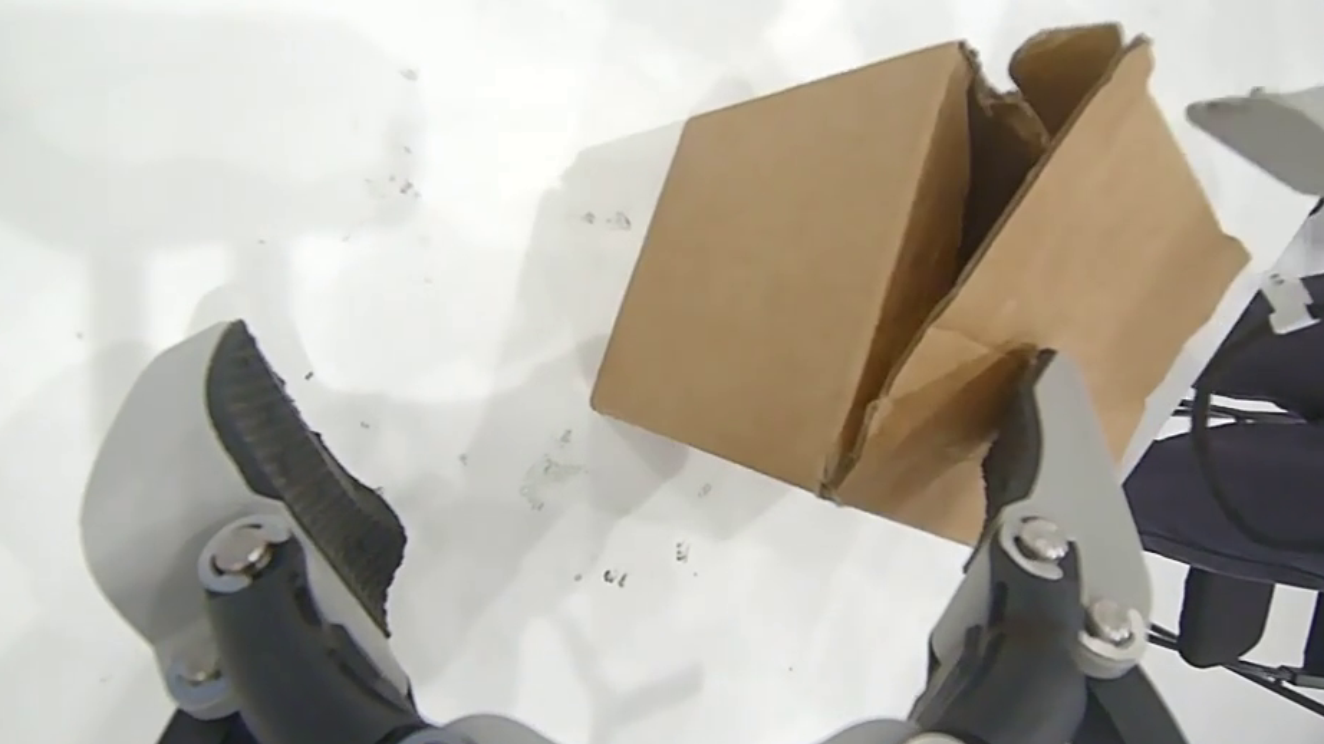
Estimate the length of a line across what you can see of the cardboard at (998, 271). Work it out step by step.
Real size: about 12.1 cm
Opposite edges: (676, 155), (1187, 339)
Apparent size = sqrt((1187 - 676)^2 + (339 - 155)^2) = 543 px
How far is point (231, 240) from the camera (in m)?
0.125
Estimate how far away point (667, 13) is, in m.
0.172
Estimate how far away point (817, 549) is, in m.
0.220
